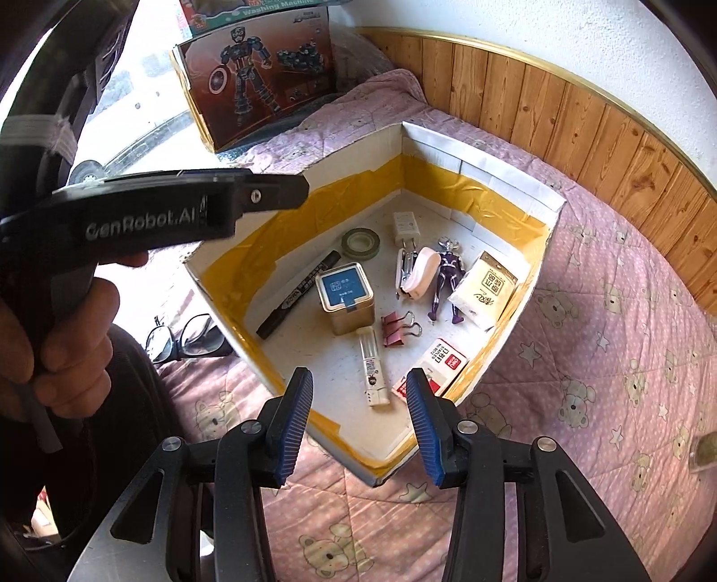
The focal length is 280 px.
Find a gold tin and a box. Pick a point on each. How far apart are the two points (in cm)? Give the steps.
Gold tin: pixel (344, 289), depth ≈ 25.8 cm
Box: pixel (464, 194), depth ≈ 31.2 cm
Gap across the image ≈ 19.3 cm
Depth gap = 31.2 − 25.8 = 5.4 cm
Straight-line distance = √(gap across the image² + depth gap²) = √(19.3² + 5.4²) = 20.0 cm
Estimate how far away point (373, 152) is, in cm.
29.7
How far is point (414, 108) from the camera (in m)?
0.572
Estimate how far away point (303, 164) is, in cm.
46.7
